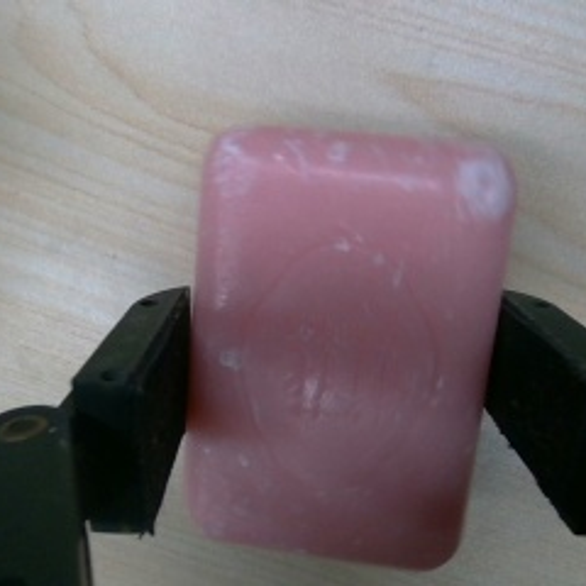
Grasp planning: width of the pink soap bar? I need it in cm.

4.7

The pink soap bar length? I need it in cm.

6.9

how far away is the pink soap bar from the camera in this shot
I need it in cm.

7.9

